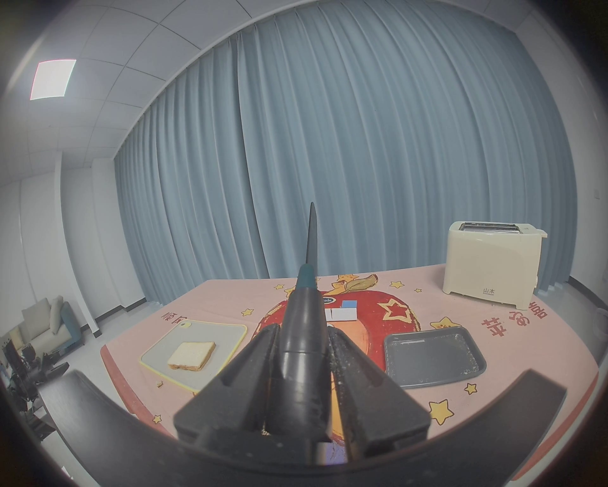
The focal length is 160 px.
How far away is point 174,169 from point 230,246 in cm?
102.6

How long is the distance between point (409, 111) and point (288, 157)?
2.698 feet

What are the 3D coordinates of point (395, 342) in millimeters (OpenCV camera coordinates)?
(155, 168, 234)

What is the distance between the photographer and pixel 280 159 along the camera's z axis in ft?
3.302

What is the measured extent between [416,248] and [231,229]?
4.307ft

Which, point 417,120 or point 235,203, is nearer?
point 417,120

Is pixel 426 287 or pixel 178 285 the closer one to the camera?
pixel 426 287

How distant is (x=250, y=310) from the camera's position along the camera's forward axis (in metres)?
0.444

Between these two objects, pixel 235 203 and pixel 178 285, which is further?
pixel 178 285

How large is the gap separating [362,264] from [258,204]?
800mm

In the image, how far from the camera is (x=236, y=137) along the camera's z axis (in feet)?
3.365

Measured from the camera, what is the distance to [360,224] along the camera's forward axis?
0.971 m

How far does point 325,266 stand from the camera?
1114 mm

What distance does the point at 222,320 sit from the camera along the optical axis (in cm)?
40.9

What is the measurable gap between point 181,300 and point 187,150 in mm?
1363

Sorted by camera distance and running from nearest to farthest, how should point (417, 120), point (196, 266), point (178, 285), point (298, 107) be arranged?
point (417, 120)
point (298, 107)
point (196, 266)
point (178, 285)

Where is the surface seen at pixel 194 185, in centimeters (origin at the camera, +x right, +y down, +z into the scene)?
(-98.2, -52.6, 125.8)

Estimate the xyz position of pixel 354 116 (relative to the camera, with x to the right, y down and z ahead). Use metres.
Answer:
(0.301, -0.763, 0.811)

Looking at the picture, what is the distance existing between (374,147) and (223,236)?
4.238 ft

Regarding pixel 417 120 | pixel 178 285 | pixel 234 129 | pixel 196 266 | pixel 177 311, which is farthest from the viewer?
pixel 178 285

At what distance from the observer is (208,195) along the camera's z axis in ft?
4.052

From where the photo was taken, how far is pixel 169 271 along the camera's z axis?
5.647 feet
